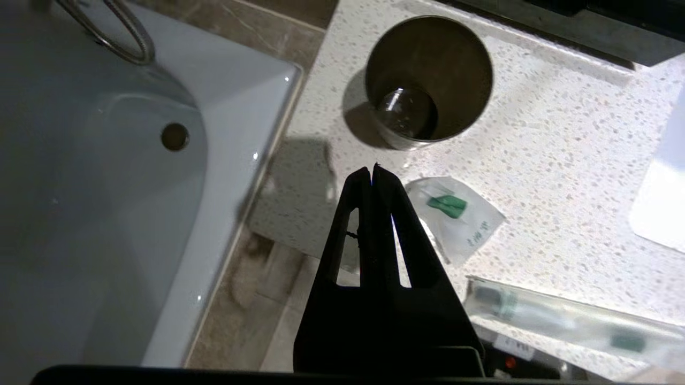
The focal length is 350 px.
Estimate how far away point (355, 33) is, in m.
0.324
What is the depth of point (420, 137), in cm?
31.9
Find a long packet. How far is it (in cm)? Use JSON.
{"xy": [567, 321], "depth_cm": 30.2}
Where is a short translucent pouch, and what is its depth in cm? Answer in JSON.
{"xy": [461, 217], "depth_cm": 29.1}
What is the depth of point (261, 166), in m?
0.554
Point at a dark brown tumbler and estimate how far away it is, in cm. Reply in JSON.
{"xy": [428, 80], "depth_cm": 29.0}
